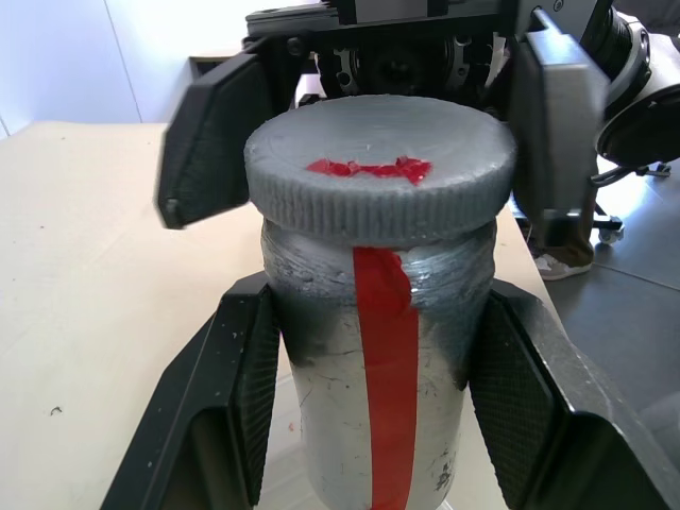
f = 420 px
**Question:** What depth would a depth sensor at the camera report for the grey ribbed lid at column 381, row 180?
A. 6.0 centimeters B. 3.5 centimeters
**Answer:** A

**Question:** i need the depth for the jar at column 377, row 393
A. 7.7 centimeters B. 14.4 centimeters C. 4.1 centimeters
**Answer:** A

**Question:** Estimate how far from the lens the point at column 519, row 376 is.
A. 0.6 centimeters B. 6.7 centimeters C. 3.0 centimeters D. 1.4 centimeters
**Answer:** B

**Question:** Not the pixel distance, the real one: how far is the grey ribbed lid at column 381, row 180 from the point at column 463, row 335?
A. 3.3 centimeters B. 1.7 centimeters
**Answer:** A

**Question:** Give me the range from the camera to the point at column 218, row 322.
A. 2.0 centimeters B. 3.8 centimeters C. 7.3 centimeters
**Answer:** C

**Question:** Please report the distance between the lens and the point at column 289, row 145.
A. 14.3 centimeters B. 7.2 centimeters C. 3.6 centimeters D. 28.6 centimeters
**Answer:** B

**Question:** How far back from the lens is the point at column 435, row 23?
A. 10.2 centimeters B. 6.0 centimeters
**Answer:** A

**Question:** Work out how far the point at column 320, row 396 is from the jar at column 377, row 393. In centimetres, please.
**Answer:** 1.3 centimeters.

